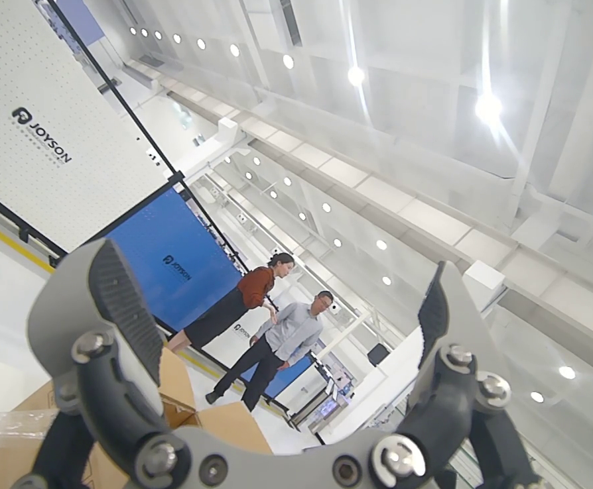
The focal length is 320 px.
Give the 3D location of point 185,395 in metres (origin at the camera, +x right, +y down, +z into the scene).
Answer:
(-0.228, 0.311, 0.630)

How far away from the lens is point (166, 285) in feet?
9.796

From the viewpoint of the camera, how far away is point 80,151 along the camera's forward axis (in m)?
2.023

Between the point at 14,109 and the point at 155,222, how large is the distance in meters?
1.189

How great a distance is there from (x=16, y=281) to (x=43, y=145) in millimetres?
860

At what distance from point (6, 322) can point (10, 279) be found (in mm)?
367

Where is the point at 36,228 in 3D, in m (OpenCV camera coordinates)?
(-1.820, -0.111, 2.079)

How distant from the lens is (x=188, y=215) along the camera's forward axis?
278.2cm

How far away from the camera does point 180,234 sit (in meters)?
2.818

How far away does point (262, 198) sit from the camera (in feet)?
23.212

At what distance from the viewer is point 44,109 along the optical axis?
1.793m

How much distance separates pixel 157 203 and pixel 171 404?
2.253 m

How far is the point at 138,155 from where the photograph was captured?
227.6 centimetres

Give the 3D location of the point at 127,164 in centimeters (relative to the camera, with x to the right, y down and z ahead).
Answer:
(-124.3, -59.2, 225.9)

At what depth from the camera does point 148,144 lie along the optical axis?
91.66 inches

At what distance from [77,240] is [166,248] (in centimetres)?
71.2

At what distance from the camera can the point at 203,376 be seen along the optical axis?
3.496 m
